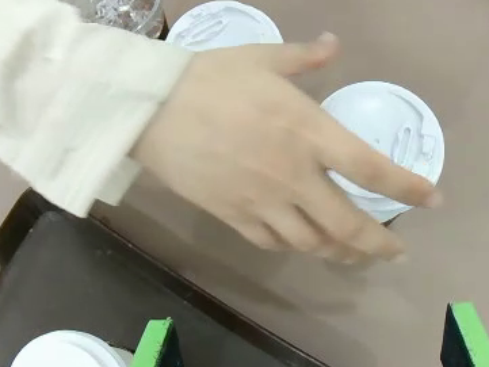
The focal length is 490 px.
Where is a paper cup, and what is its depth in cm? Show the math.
Location: (218, 23)
Endpoints: (171, 29), (269, 19)
Apparent size = √((269 - 171)² + (29 - 19)²) = 99 px
Physical size ≈ 7.1 cm
Depth = focal length × physical size / apparent size = 490 × 7.1 / 99 = 35.1 cm
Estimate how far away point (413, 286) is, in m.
0.419
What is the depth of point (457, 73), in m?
0.480
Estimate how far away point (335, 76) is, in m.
0.500
